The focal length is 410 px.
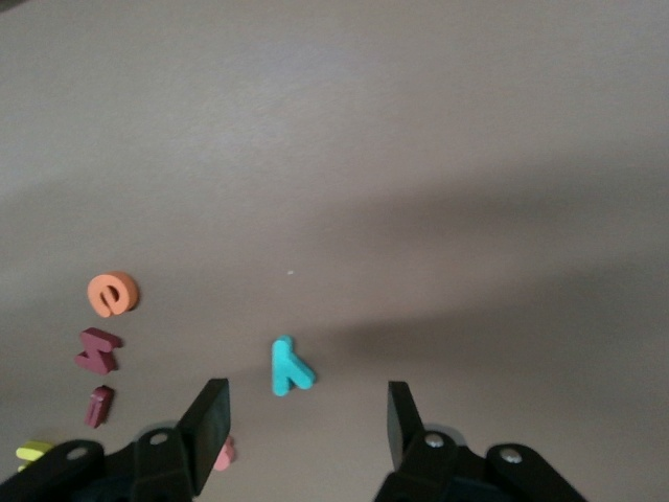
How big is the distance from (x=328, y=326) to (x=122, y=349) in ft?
0.425

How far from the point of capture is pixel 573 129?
0.190 meters

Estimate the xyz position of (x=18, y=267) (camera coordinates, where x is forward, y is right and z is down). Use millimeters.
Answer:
(243, -193, 9)

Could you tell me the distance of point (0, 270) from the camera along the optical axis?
0.245 metres

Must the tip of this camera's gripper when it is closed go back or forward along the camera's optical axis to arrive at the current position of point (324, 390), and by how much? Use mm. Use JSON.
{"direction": "forward", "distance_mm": 72}

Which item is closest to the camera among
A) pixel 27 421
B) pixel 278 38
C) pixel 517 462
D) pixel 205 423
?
pixel 517 462

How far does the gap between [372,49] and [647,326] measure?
19.7 centimetres

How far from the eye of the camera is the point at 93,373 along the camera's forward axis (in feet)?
0.830

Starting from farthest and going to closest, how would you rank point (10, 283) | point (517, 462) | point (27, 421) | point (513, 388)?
point (27, 421)
point (10, 283)
point (513, 388)
point (517, 462)

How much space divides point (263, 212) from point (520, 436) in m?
0.191

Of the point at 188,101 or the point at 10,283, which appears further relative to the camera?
the point at 10,283

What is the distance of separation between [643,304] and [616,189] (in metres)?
0.062

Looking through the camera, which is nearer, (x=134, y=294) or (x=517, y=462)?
(x=517, y=462)

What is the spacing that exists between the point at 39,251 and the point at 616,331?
12.87 inches

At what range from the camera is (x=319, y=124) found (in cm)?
20.3

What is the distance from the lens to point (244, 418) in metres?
0.247

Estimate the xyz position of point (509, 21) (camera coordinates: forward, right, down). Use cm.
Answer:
(18.4, 7.9, -10.6)

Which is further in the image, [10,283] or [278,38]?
[10,283]

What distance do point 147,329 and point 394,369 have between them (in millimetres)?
148

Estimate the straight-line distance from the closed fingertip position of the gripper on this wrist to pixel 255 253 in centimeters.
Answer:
9.0

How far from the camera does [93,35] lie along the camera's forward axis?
0.682 ft

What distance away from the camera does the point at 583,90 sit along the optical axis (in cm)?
18.6

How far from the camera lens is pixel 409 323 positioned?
22.1 cm

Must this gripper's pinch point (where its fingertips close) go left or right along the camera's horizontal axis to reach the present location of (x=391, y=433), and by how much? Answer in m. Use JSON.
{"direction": "right", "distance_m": 0.030}

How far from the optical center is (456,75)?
19.1cm

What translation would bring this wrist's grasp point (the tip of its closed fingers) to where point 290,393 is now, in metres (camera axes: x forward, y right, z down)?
(0.076, -0.017, 0.024)

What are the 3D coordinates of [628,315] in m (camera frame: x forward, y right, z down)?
(0.206, 0.150, 0.032)
